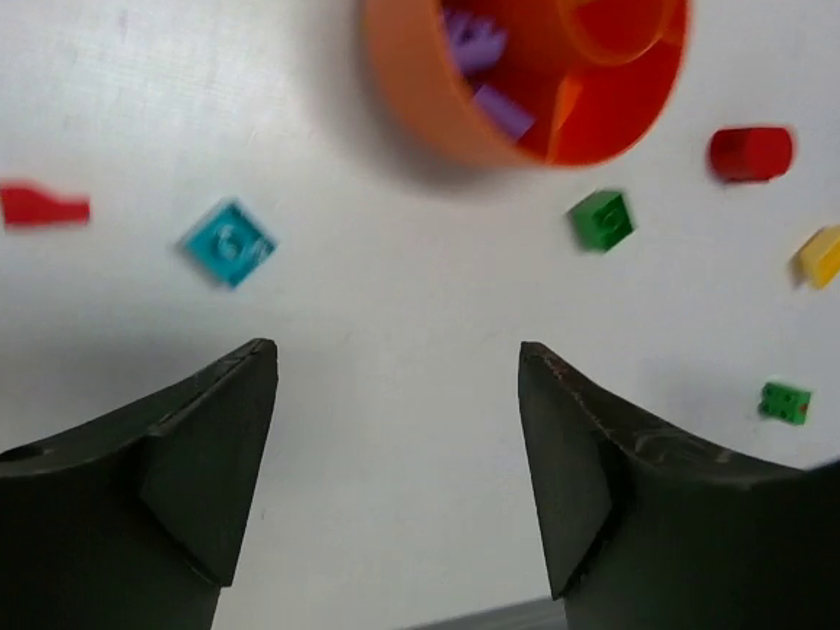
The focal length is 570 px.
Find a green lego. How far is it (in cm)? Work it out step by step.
Pixel: (602, 222)
Endpoints: (575, 234), (627, 208)
Size in the image = sqrt((627 - 575)^2 + (234 - 208)^2) = 58 px
Physical size: about 3.9 cm
Depth = focal length * physical size / size in the image = 570 * 3.9 / 58 = 38.3 cm
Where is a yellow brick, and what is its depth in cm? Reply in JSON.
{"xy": [830, 248], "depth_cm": 51.1}
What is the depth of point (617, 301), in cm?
42.7
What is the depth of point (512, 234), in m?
0.37
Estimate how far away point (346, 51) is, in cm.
30.3
